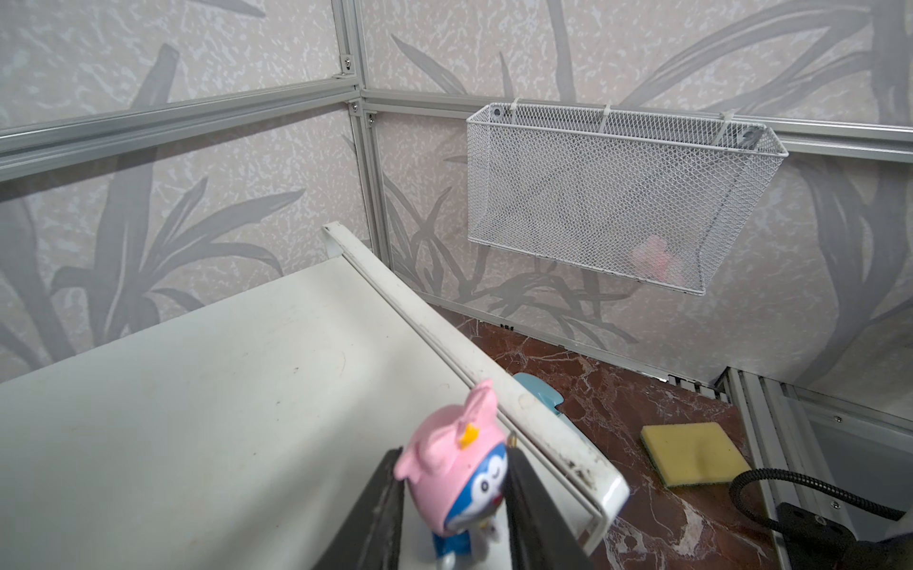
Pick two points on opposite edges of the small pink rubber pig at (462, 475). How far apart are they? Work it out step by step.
Actual span: about 2.5 cm
Edges: (410, 492), (506, 462)
Span in the image = sqrt((506 - 410)^2 + (492 - 462)^2) = 101 px
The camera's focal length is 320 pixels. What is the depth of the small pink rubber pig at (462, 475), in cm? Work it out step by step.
Depth = focal length * actual span / span in the image = 320 * 2.5 / 101 = 7.9 cm
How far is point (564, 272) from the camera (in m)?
0.616
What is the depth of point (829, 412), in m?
0.503
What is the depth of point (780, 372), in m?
0.538
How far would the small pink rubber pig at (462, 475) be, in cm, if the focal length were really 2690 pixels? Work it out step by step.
Depth = focal length * actual span / span in the image = 2690 * 2.5 / 101 = 66.6 cm
